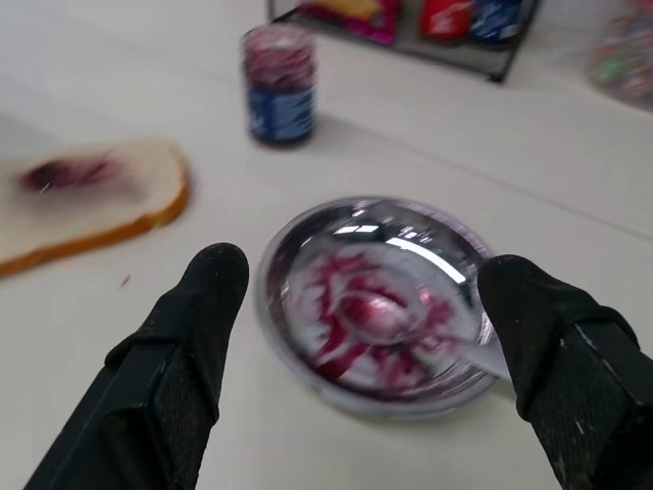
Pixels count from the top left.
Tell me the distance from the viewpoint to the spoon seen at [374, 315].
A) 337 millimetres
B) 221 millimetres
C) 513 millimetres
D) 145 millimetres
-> B)
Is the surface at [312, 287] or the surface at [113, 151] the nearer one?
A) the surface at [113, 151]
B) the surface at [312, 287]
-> B)
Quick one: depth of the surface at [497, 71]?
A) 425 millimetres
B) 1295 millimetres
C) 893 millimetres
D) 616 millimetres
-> A)
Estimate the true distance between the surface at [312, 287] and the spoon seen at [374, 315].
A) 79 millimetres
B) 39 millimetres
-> B)
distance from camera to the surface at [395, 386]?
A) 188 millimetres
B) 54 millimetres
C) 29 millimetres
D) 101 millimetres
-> A)
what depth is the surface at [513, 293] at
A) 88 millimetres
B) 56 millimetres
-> A)
